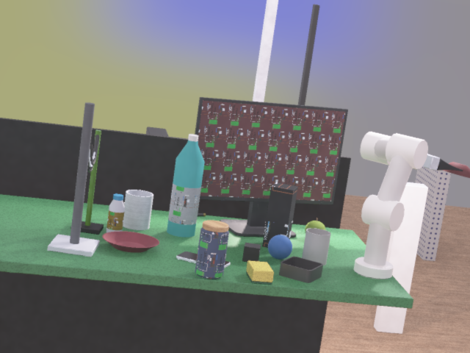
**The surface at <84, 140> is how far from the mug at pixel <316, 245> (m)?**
0.76

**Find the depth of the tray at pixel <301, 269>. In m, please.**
3.08

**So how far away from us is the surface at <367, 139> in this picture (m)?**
3.43

